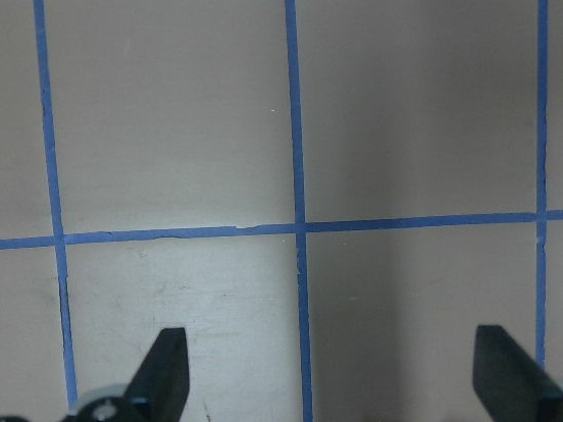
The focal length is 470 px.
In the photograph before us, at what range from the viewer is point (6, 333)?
0.470m

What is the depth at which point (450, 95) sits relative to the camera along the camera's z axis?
0.458 m

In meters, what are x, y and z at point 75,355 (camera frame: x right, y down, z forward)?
(-0.205, 0.144, 0.471)

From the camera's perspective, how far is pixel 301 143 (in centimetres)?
46.1

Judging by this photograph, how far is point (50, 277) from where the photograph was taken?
0.468 meters

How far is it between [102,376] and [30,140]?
0.243 meters

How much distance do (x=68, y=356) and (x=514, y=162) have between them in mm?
480

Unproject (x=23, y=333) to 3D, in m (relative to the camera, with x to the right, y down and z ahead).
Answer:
(-0.255, 0.122, 0.470)

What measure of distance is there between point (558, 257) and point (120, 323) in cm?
43.9

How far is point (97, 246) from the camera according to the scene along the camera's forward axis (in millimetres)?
466

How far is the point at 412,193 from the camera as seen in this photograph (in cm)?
46.2

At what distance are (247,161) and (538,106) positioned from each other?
0.287 metres

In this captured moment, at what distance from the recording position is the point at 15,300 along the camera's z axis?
0.469 metres

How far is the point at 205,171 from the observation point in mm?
463

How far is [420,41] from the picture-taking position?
45.6 cm

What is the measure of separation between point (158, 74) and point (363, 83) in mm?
197

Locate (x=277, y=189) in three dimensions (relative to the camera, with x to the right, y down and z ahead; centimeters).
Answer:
(-0.3, -2.1, 46.3)

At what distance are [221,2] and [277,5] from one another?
0.053m
